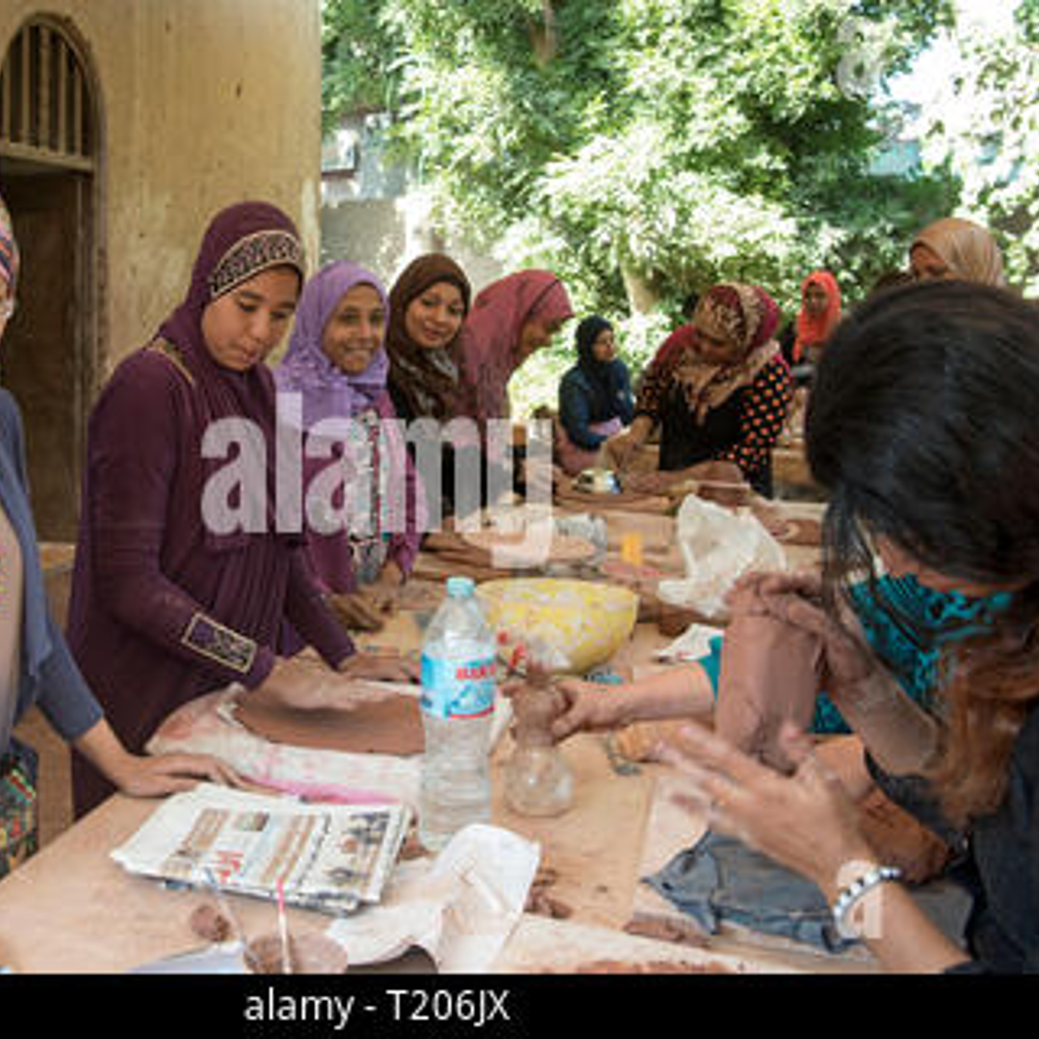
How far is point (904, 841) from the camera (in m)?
1.379
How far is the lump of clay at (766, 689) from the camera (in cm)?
160.8
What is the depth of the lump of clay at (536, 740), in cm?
159.6
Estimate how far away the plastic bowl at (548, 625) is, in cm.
217.0
